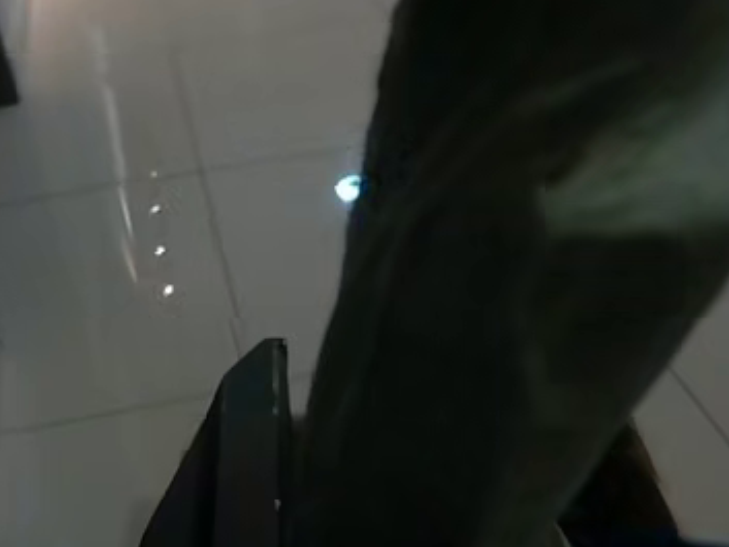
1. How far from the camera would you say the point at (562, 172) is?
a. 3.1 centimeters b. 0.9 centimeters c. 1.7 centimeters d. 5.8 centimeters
d.
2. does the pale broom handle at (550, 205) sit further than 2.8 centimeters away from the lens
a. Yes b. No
a.
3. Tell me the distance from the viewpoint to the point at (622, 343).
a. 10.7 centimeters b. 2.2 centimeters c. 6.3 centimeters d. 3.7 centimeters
c.
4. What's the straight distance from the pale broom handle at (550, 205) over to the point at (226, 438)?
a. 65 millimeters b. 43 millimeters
b.
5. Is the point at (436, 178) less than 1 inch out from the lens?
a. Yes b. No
b.
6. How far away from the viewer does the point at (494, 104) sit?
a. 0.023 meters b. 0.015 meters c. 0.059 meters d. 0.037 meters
c.
